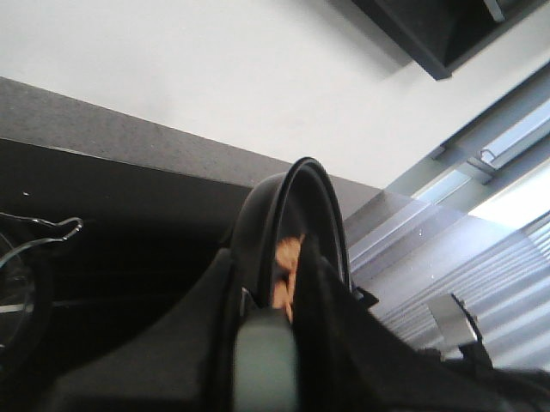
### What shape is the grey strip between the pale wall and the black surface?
It is a long, straight band.

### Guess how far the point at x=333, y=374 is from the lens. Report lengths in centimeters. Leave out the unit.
7.5

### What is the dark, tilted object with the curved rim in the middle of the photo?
A pan

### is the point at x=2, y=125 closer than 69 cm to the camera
Yep.

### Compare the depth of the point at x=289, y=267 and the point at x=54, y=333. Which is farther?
point at x=54, y=333

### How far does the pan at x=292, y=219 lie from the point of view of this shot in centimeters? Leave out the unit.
28.6

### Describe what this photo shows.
A dark, round-rimmed pan is tilted up on its side in front of a black surface, with something orange-brown inside it. A grey ledge and a pale wall run behind it, and a shiny, see-through-looking panel is on the right. Blurry dark gripper parts and a pale-green shape are close to the camera at the bottom.

